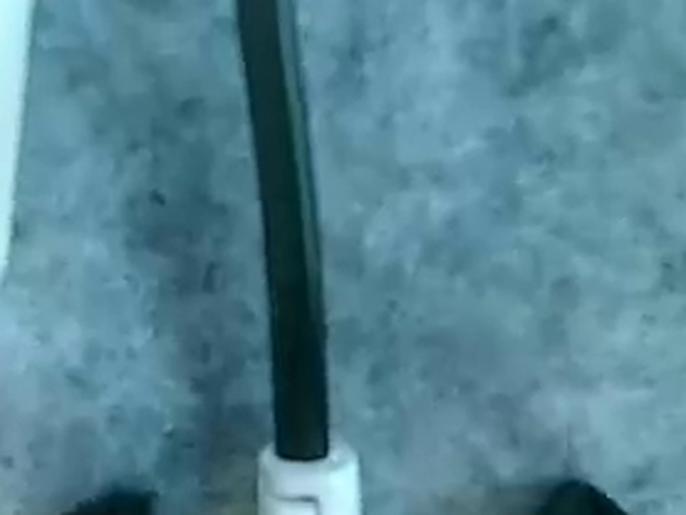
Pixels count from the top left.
**What's the 3D distance the spot at (449, 211) to the spot at (300, 439)? Tell me briefly.**
Close to 2.5cm.

**Estimate the distance between the camera and the spot at (536, 459). Tell me briefly.**
Somewhere near 11.6cm.

**How far away does the spot at (226, 50) sit from the point where this was shot? Tell me briefly.**
9.7cm, roughly.

**Give the depth of the spot at (300, 439) relative to the camera. Answer in a sentence.**
I'd estimate 10.5cm.

